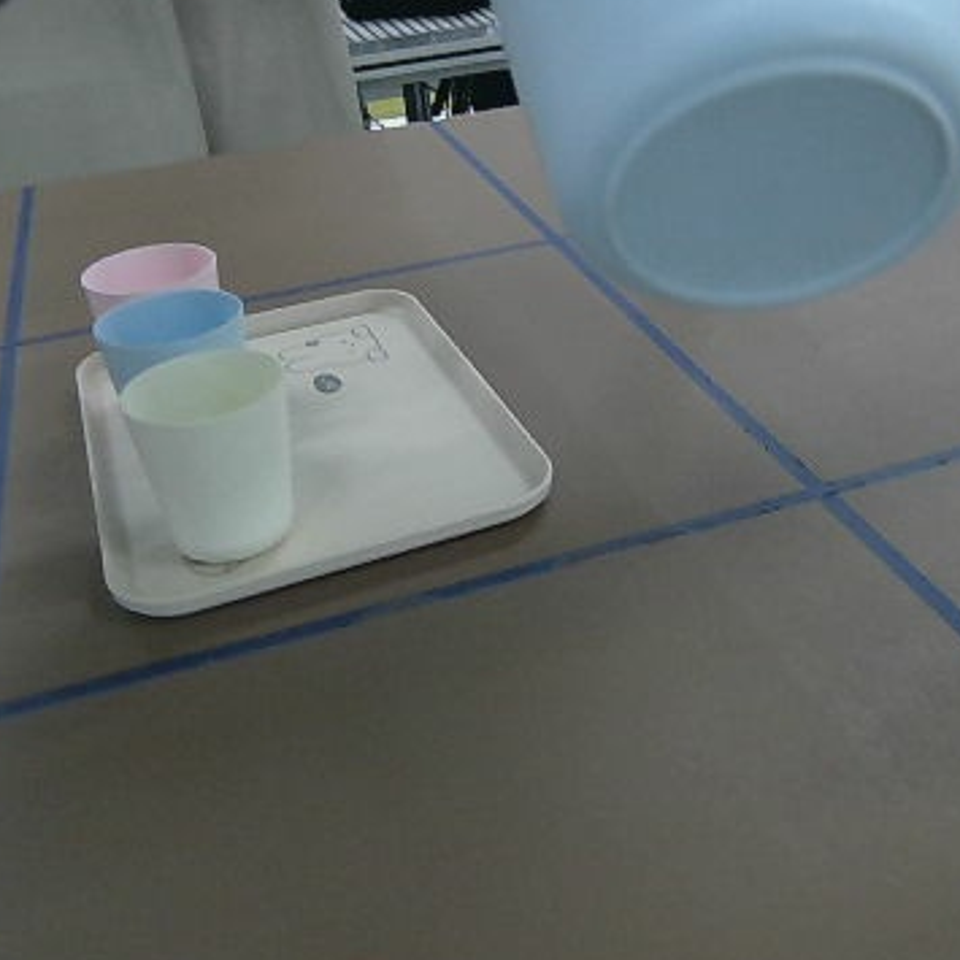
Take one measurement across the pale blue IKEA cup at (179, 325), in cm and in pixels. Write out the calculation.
Real size ≈ 7.8 cm
Edge pixels: (100, 353), (243, 303)
Size in the image = √((243 − 100)² + (353 − 303)²) = 151 px
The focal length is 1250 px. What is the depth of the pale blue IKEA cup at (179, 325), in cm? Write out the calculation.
Distance = focal length × real size ÷ size in the image = 1250 × 7.8 ÷ 151 = 64.6 cm
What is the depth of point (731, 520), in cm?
60.5
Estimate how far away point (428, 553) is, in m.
0.600
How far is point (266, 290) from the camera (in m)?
0.918
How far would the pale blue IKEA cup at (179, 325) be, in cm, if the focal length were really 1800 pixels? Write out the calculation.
Distance = focal length × real size ÷ size in the image = 1800 × 7.8 ÷ 151 = 93.0 cm
